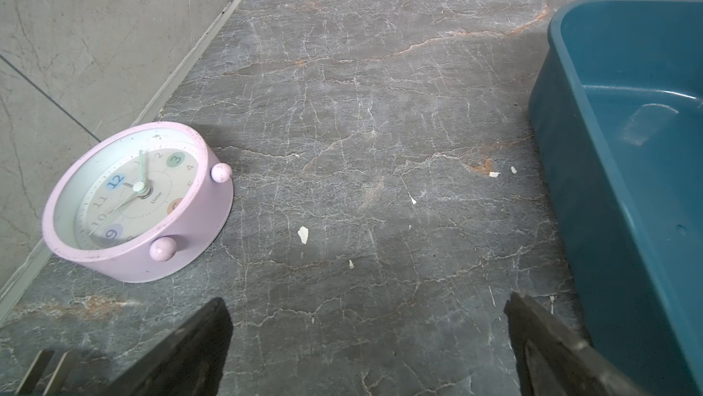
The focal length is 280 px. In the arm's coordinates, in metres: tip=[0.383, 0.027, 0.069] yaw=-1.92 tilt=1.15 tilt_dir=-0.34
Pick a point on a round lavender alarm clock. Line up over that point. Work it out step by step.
Round lavender alarm clock: at (136, 201)
Spot straight below the gripper: (372, 345)
Gap right in the image: about -0.135 m
Gap up in the image: about 0.064 m
Image right, in the arm's axes = (cos(yaw), sin(yaw)) = (cos(-1.92), sin(-1.92)) = (-0.342, -0.940)
Image up, in the arm's axes = (-sin(yaw), cos(yaw)) = (0.940, -0.342)
Move = gap right * image right + gap up * image up = -0.135 * (-0.342, -0.940) + 0.064 * (0.940, -0.342) = (0.106, 0.105) m
New position = tip + move = (0.383, 0.027) + (0.106, 0.105) = (0.489, 0.132) m
Distance to move = sqrt(0.106^2 + 0.105^2) = 0.149 m
Lined up before the move (within 0.02 m)? 0.149 >= 0.02, so no
